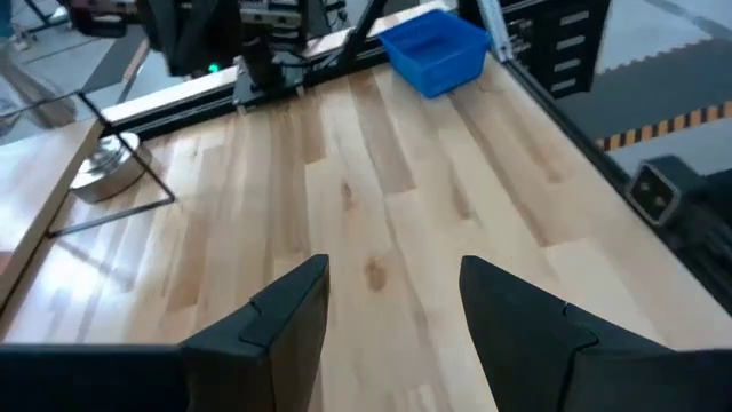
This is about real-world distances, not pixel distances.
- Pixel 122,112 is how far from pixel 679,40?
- 96.4in.
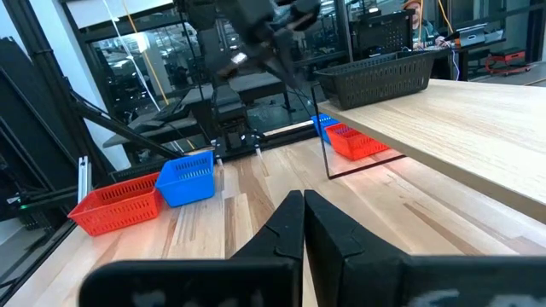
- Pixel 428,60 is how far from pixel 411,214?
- 8.8in.
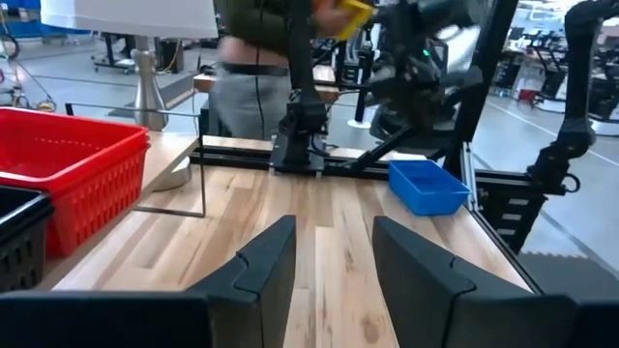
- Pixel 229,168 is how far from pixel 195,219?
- 8.4in.
